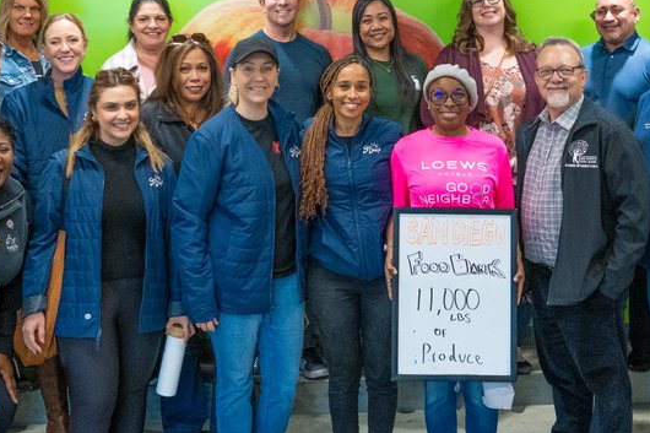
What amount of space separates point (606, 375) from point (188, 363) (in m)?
1.72

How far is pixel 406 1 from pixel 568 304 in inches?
101

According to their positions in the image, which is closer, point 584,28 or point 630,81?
point 630,81

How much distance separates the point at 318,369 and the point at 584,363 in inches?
59.7

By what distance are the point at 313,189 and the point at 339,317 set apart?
0.49 metres

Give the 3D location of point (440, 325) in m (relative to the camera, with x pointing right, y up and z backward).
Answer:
(0.42, -0.40, -3.75)

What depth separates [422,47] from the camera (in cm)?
571

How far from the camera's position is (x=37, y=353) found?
3.70 metres

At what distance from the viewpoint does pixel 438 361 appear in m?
3.75

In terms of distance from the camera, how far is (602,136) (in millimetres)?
3663

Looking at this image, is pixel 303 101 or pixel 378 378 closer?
pixel 378 378

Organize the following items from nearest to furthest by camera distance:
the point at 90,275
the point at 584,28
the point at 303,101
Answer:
the point at 90,275 → the point at 303,101 → the point at 584,28

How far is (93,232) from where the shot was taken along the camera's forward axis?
11.9 ft

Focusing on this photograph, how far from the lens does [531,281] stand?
12.9 feet

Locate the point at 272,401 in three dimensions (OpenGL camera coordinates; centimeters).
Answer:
(-20, -71, -397)

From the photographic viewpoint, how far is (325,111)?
3.84 metres

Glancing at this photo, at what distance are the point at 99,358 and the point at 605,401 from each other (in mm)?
1873

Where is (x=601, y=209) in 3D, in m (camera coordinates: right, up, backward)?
(1.00, 0.03, -3.69)

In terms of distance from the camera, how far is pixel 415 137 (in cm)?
380

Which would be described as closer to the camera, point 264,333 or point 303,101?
point 264,333

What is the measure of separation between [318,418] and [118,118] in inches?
71.0

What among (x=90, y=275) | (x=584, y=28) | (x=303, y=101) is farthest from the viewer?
(x=584, y=28)

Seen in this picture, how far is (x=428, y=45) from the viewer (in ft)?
18.8
